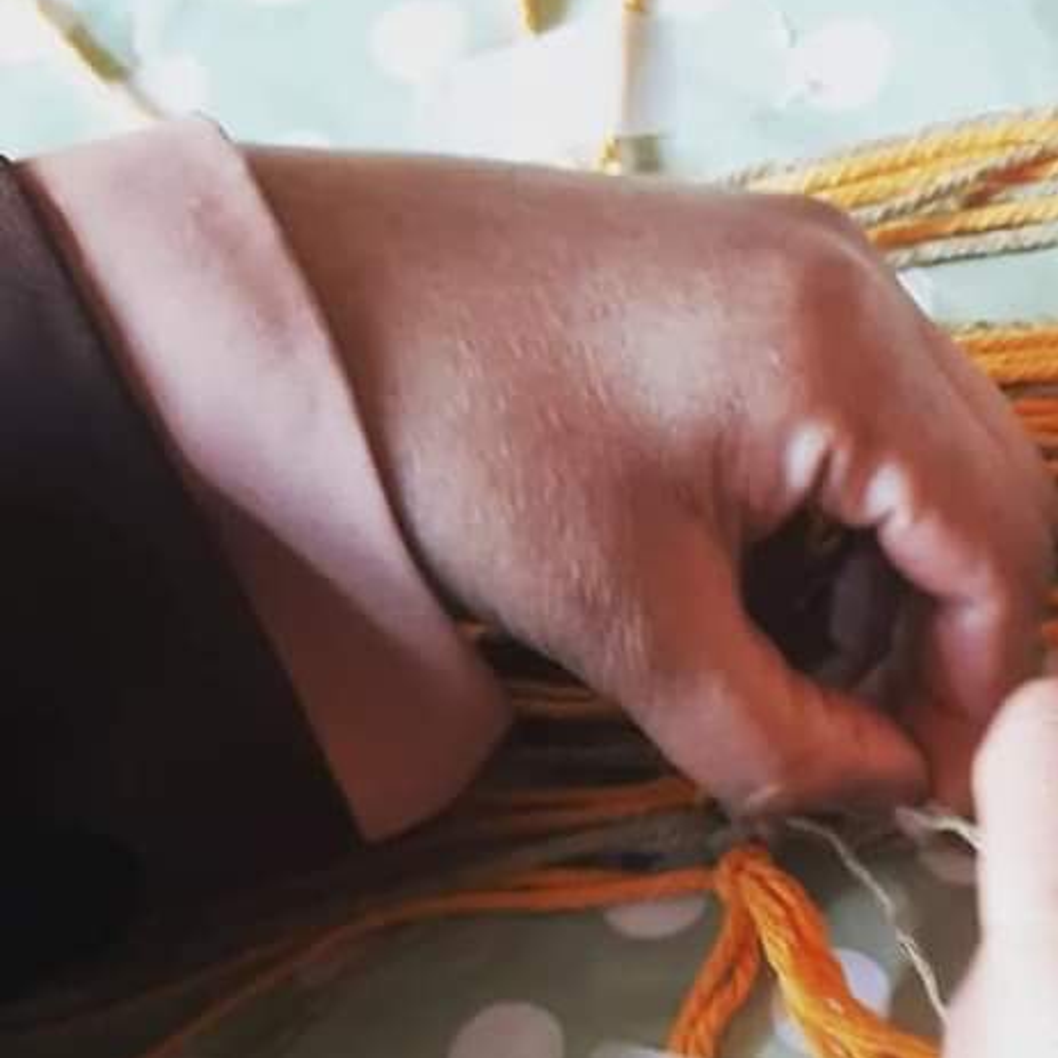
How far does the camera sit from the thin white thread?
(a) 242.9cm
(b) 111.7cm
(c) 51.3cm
(c) 51.3cm
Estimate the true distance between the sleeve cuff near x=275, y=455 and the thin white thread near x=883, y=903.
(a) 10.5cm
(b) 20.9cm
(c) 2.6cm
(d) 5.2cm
(a) 10.5cm
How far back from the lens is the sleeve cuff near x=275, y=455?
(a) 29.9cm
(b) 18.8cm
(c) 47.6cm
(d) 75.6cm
(c) 47.6cm
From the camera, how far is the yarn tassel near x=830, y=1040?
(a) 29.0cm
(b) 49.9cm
(b) 49.9cm
